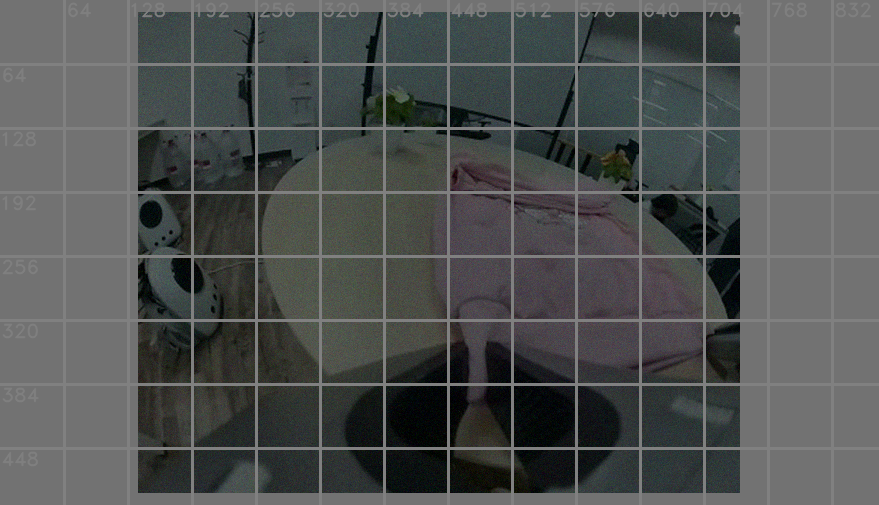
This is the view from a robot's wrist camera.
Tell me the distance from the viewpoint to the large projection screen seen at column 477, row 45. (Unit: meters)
approx. 0.821 m
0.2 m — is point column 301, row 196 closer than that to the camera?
no
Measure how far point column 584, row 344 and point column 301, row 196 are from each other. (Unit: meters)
approx. 0.363 m
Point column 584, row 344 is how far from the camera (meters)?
approx. 0.128 m
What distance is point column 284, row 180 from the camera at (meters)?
approx. 0.307 m
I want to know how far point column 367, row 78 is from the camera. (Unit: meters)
approx. 0.887 m
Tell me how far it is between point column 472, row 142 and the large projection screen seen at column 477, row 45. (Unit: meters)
approx. 0.664 m
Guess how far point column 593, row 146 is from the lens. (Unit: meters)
approx. 2.812 m
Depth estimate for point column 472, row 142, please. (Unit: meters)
approx. 0.762 m
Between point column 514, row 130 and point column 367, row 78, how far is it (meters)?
approx. 4.073 m
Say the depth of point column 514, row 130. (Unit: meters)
approx. 3.982 m
